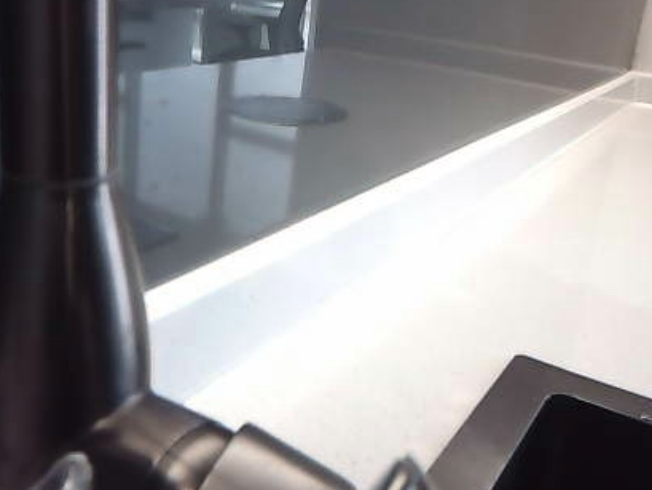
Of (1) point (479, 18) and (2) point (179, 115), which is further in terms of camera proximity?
(1) point (479, 18)

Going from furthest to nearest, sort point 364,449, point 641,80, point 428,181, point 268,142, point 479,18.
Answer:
point 641,80 > point 479,18 > point 428,181 > point 268,142 > point 364,449

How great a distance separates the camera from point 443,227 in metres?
0.57

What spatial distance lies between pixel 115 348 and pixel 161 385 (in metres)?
0.16

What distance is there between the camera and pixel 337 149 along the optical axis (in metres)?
0.45

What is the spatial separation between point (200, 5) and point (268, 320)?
6.35 inches

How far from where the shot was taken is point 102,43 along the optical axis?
0.15 meters

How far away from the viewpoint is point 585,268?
51.9 centimetres

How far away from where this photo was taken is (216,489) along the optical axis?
14.6 cm

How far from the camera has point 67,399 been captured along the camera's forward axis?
162mm

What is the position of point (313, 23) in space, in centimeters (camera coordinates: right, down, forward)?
(-0.7, -12.3, 39.4)

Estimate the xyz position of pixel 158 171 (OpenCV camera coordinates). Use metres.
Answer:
(-0.074, -0.032, 0.315)

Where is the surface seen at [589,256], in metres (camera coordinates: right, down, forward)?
(0.195, 0.008, 0.545)

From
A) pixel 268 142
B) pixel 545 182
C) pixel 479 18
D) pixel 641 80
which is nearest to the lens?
pixel 268 142

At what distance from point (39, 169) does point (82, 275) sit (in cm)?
2.5

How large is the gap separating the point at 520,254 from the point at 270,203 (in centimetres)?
22.5

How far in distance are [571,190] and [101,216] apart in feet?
2.04

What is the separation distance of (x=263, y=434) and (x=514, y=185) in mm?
587

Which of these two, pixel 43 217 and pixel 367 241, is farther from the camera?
pixel 367 241

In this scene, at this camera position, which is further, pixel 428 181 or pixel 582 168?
pixel 582 168

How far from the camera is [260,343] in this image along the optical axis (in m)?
0.38

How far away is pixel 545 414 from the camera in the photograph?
352mm

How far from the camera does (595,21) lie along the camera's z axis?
0.90 meters
